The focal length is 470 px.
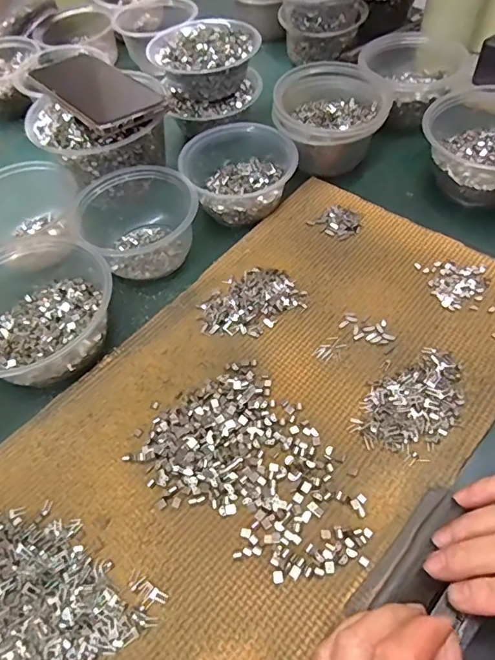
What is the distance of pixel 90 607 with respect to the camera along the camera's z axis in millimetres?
284

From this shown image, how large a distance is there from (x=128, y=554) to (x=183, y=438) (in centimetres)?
8.1

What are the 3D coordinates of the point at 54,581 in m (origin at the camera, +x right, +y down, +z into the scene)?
(-0.119, 0.156, 0.291)

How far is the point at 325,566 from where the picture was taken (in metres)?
0.286

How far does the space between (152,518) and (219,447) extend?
6.3cm

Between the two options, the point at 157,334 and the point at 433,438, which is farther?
the point at 157,334

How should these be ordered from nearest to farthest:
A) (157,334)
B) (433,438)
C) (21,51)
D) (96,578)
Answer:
(96,578), (433,438), (157,334), (21,51)

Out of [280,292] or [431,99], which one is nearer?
[280,292]

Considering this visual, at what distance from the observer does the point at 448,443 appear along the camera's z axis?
0.325 metres

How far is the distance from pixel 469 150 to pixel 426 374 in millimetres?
279

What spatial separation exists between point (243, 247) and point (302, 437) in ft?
0.662

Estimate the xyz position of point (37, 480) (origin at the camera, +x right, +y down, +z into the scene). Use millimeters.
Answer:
(-151, 108, 339)

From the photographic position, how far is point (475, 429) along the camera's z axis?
1.087 ft

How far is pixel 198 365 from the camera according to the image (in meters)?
0.385

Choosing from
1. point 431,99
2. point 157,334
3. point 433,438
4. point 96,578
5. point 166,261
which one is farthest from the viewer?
point 431,99

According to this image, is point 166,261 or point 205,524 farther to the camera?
point 166,261

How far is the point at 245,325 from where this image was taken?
0.397 meters

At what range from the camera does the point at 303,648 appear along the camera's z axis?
0.265 meters

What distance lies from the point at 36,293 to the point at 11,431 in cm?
12.5

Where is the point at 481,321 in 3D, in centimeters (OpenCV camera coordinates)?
(18.9, -0.7, 38.2)

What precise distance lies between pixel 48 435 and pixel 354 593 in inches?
9.49

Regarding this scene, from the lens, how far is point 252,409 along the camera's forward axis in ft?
1.151

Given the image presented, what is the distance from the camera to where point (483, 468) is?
1.077 ft
